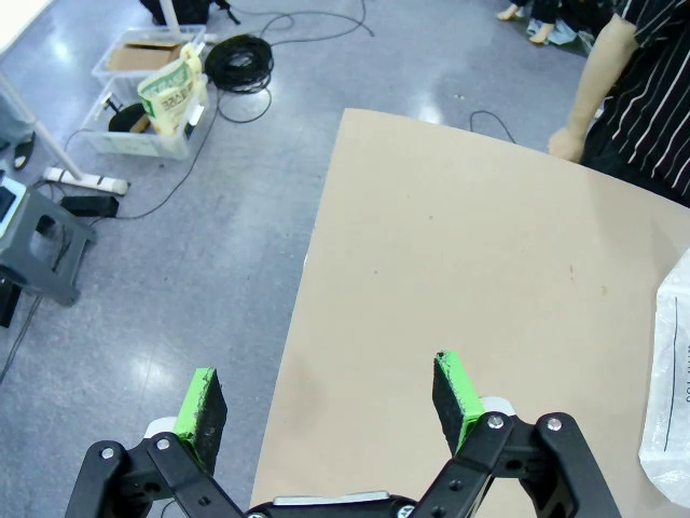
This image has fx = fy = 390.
1. How far is the green-and-white pouch at 173,92 from pixel 523,264?
roughly 140.9cm
2. Tell me how far into the scene the green-and-white pouch at 173,92 sits, measured from the camera.
roughly 127.0cm
3. Depth of pixel 550,341 from the viewer?
roughly 40.5cm
4. Can you estimate how far pixel 25,315 is from pixel 88,284?
roughly 40.2cm
5. Calculate the distance from pixel 452,77 to pixel 519,437.
roughly 203.6cm
